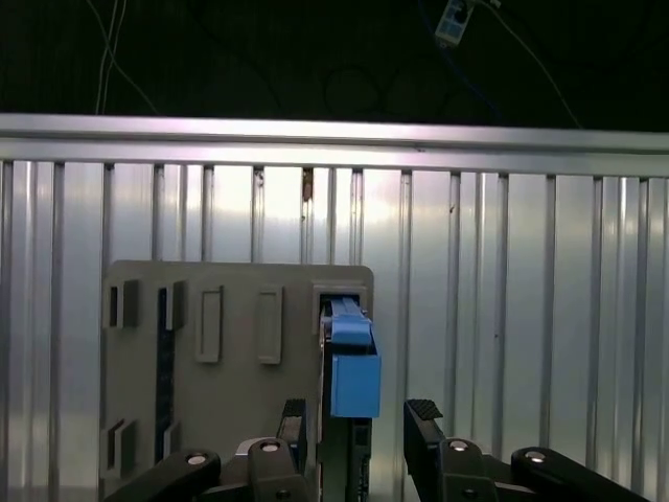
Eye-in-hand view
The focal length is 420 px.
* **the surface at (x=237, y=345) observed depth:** 12.7 in
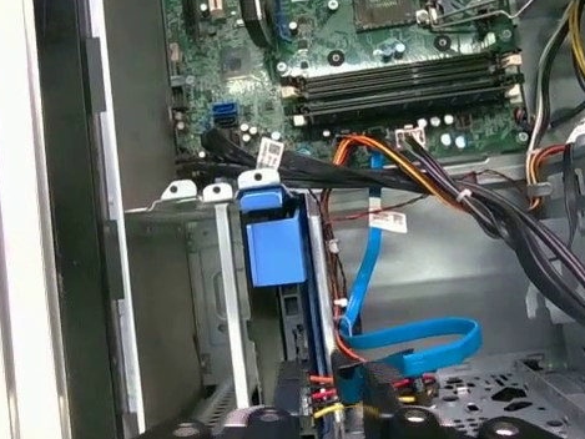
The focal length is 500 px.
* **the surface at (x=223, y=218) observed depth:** 8.3 in
